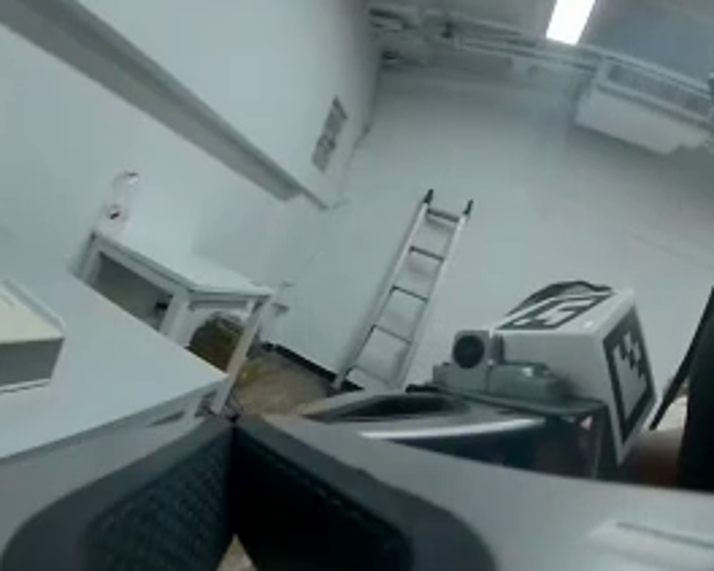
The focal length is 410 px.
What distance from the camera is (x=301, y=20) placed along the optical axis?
6.786ft

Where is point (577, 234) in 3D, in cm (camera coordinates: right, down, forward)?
(187.6, -38.8, 343.0)

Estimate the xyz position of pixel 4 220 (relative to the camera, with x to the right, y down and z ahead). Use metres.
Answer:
(-1.184, -0.193, 1.037)

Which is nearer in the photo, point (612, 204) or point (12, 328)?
point (12, 328)

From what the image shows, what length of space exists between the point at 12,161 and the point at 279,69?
5.051 feet

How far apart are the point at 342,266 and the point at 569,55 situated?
2.570 m

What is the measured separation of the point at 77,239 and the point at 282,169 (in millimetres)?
1479

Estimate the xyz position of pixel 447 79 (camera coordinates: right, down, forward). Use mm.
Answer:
(929, -1895, 3644)

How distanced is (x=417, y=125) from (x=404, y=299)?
1.584 metres

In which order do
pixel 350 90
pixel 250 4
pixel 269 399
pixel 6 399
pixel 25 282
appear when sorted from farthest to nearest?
1. pixel 350 90
2. pixel 269 399
3. pixel 250 4
4. pixel 25 282
5. pixel 6 399

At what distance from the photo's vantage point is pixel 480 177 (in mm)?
3566

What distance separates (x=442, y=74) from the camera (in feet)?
11.970

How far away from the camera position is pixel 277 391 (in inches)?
113.50

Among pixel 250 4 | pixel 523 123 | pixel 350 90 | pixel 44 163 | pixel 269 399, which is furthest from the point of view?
pixel 523 123

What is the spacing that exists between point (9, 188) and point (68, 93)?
405 millimetres

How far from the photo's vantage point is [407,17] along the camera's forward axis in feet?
9.491

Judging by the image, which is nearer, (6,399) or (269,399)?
(6,399)

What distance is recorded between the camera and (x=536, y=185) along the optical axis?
11.453 feet

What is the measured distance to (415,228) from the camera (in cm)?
351.2

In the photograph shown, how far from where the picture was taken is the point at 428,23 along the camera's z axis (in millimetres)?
2844

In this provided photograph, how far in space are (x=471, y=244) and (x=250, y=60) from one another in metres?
2.425

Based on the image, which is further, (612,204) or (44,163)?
(612,204)

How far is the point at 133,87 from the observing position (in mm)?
1347
